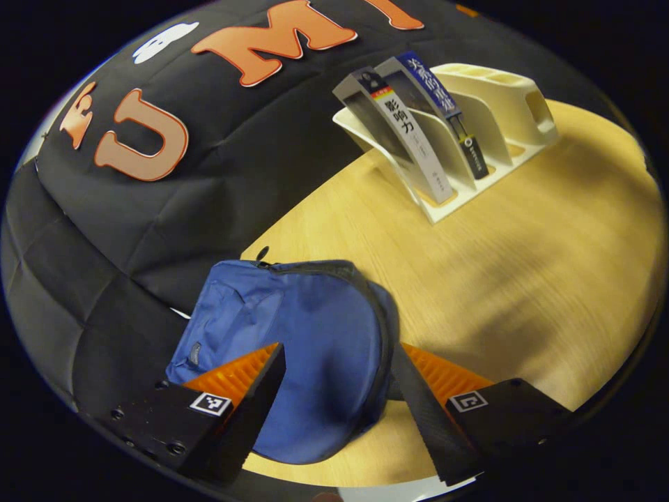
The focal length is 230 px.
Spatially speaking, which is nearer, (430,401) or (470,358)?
(430,401)

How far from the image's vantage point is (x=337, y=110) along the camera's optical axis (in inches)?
20.82

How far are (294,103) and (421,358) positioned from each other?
66.8 cm

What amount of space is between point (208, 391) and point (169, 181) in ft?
2.393

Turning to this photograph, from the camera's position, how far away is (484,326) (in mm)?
176

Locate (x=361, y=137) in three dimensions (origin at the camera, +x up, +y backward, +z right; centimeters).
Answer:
(20.4, -30.8, 4.3)

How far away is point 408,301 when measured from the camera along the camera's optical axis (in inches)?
10.02

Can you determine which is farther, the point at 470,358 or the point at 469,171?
the point at 469,171

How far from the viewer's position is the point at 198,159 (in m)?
0.516

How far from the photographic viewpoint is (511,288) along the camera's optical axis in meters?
0.179

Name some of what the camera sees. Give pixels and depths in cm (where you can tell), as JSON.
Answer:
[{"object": "blue schoolbag", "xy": [298, 335], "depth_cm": 22.8}, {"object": "cream bookshelf", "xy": [500, 104]}, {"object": "grey book", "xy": [406, 132], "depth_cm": 23.9}, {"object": "wooden table", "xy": [514, 265], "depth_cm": 19.0}, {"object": "blue book", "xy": [441, 97]}]

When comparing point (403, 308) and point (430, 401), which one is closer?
point (430, 401)

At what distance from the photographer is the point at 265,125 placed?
51.0 centimetres

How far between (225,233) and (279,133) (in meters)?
0.437

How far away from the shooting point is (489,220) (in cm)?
24.6

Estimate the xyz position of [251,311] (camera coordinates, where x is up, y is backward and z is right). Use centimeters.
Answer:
(-9.9, -29.6, -11.9)

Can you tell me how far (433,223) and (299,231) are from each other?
37.6cm

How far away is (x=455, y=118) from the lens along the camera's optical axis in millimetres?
214
